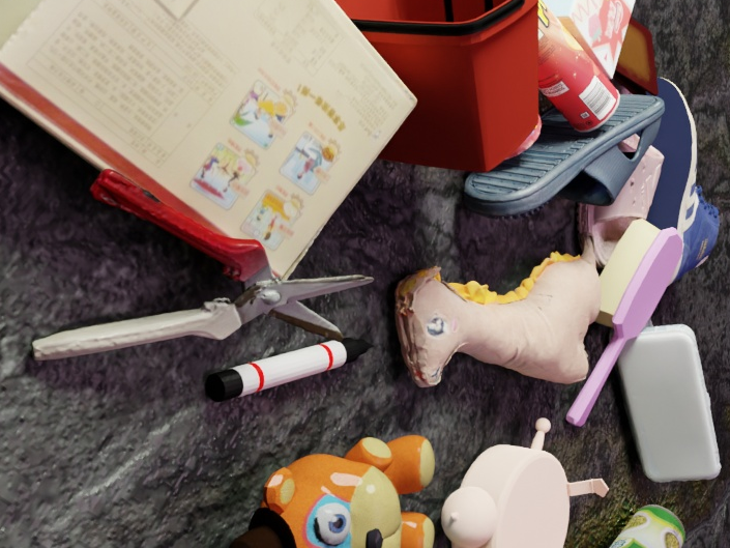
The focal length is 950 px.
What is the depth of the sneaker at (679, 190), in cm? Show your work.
Edges: (657, 79), (705, 262)
True span parallel to the image plane ≈ 21.6 cm
Span in the image = √((705 - 657)² + (262 - 79)²) = 189 px
Depth = focal length · true span / span in the image = 950 · 21.6 / 189 = 108.6 cm
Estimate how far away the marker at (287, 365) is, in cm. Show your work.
Edges: (204, 391), (370, 344)
True span parallel to the image plane ≈ 11.8 cm
Span in the image = √((370 - 204)² + (391 - 344)²) = 173 px
Depth = focal length · true span / span in the image = 950 · 11.8 / 173 = 64.8 cm
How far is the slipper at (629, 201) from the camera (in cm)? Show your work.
Edges: (664, 154), (582, 248)
True span parallel to the image plane ≈ 13.0 cm
Span in the image = √((664 - 582)² + (248 - 154)²) = 125 px
Depth = focal length · true span / span in the image = 950 · 13.0 / 125 = 98.8 cm
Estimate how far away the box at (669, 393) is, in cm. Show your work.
Edges: (650, 325), (685, 481)
True span parallel to the image plane ≈ 18.4 cm
Span in the image = √((685 - 650)² + (481 - 325)²) = 160 px
Depth = focal length · true span / span in the image = 950 · 18.4 / 160 = 109.2 cm
